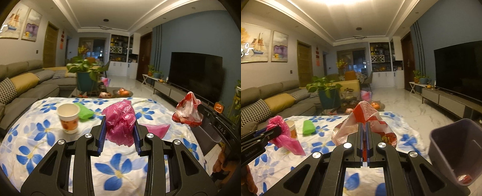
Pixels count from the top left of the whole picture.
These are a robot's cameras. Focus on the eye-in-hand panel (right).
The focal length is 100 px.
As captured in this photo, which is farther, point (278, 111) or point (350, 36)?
point (350, 36)

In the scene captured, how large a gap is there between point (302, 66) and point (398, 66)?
4.053m

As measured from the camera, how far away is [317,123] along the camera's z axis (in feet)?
1.622

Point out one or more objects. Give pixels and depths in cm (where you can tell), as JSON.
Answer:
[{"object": "floral table", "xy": [325, 141], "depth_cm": 32.9}, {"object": "purple bin", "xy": [462, 151]}]

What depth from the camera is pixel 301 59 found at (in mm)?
2712

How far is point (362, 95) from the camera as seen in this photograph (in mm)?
2359

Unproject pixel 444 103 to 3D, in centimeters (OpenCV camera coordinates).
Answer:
(140.8, 7.9, 129.6)

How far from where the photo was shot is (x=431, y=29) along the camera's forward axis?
5.250ft

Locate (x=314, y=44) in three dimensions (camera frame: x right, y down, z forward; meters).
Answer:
(-1.929, -2.217, 3.441)

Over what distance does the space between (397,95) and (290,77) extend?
10.641 ft

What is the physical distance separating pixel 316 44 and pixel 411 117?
435.6 centimetres

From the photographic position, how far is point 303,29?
7.250 feet

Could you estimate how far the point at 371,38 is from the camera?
4482mm

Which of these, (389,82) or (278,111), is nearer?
(278,111)

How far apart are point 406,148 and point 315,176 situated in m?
0.253

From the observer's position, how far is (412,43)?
296.4 cm

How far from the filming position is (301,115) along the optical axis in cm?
124.1

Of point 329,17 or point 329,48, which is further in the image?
point 329,48
